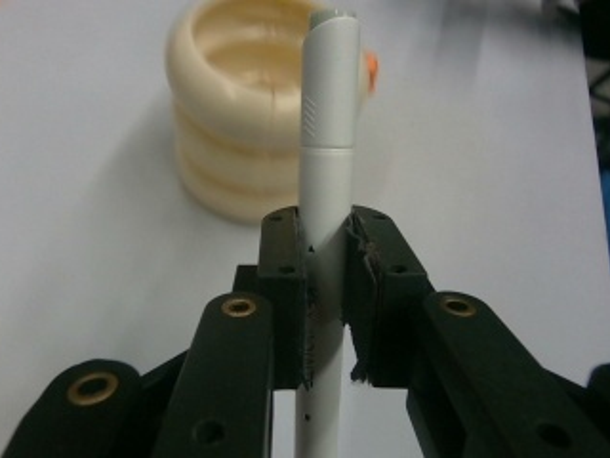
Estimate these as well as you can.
Q: depth from camera for the pen located at (328, 144)
I need it in cm. Reply in plain English.
A: Its depth is about 8.5 cm.
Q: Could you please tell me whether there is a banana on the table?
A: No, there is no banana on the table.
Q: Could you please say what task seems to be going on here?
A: The gripper seems to be holding a white pen near a cream-coloured ringed container, perhaps to place it inside.
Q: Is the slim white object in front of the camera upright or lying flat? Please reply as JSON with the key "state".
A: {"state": "upright"}
Q: The cup located at (262, 105) or the spot at pixel (23, 62), farther from camera? Reply in plain English.
A: Farther: the spot at pixel (23, 62)
